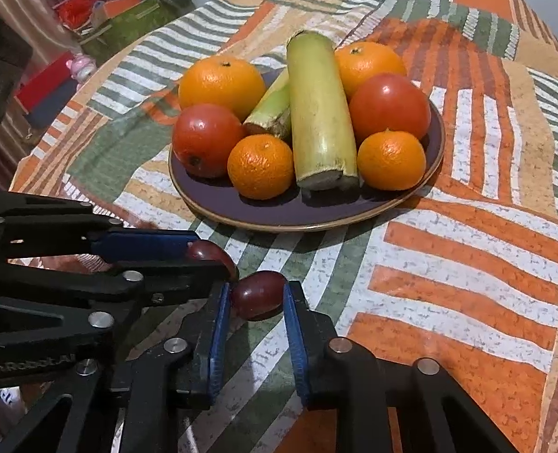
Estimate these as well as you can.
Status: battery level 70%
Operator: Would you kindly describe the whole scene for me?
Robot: A black robotic gripper reaches in from the left and lower edges, with its fingers around a small, dark red, rounded item. Behind it, a dark round dish holds several red and orange round items along with long green ones. Everything rests on a patterned fabric with orange, green and white stripes.
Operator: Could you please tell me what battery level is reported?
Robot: The reported battery level is 70%.
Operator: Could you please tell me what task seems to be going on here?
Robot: The gripper appears to be picking up or placing a small, dark red, rounded object.
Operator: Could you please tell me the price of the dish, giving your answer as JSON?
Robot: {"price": null, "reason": "I'm sorry, but the price of the dish can't be told from the photo."}
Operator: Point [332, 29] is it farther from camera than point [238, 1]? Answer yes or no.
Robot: no
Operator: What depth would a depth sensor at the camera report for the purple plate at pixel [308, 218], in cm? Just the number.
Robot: 14.1
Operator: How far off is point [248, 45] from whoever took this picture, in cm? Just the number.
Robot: 32.3
